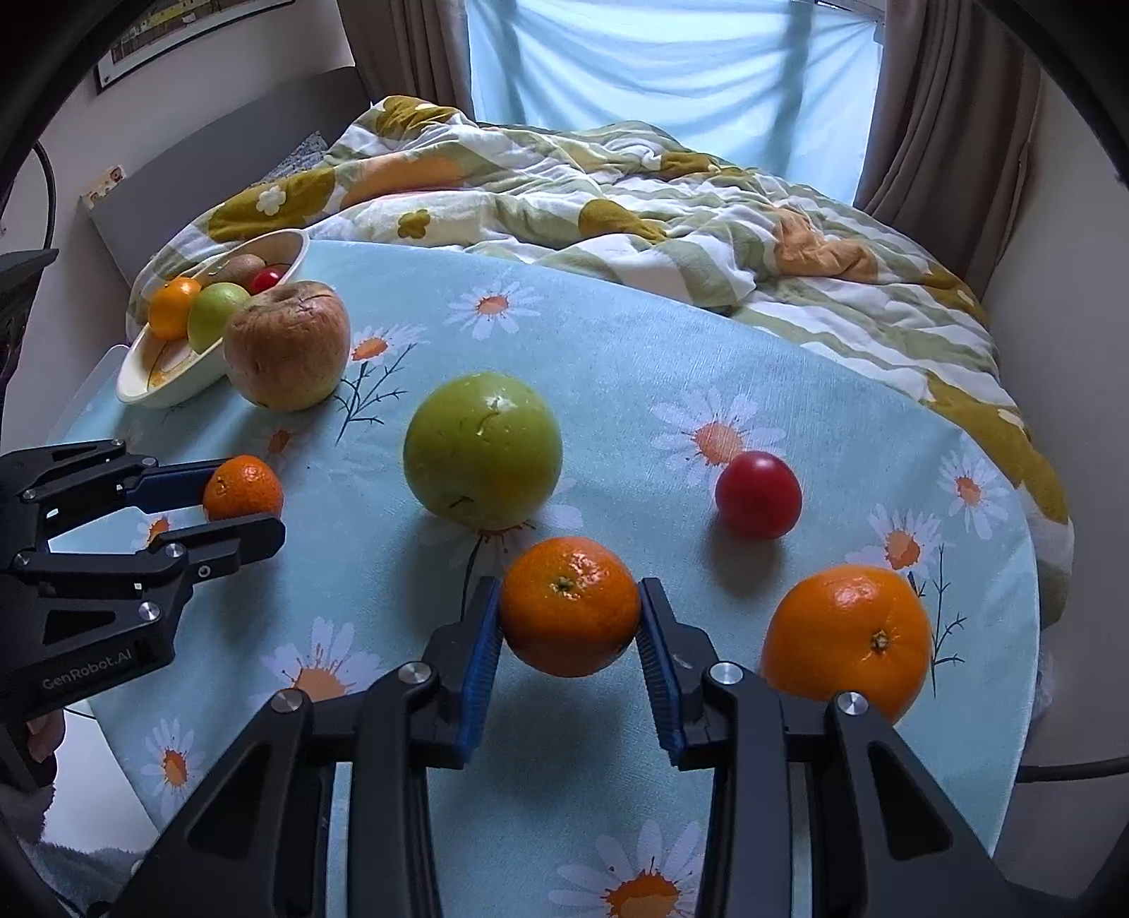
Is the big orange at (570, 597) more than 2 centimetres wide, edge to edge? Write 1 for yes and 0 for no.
1

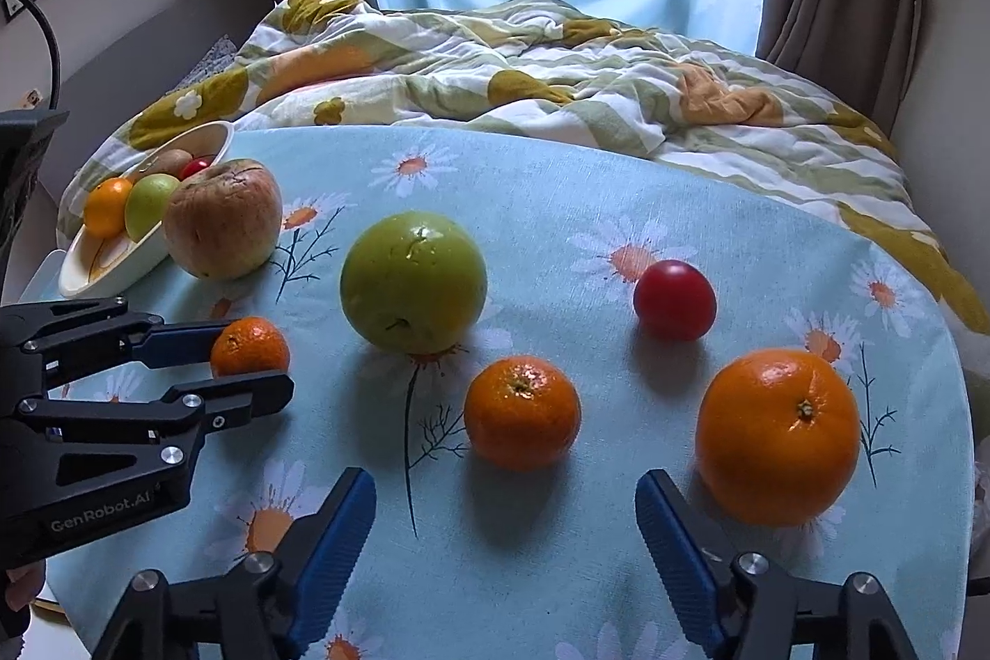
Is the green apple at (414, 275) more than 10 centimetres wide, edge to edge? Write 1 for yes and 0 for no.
0

